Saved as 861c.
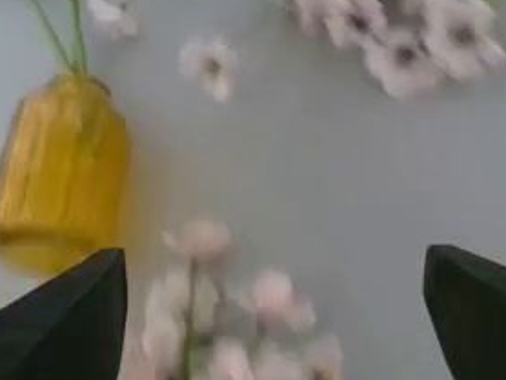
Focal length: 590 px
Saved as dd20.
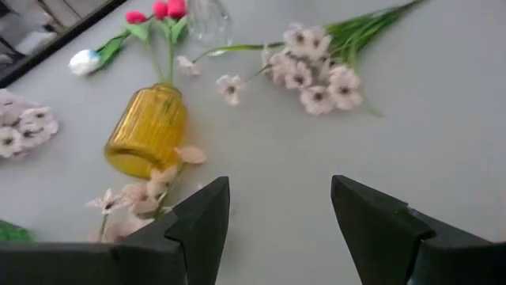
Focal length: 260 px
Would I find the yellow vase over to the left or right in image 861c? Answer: left
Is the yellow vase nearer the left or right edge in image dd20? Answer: left
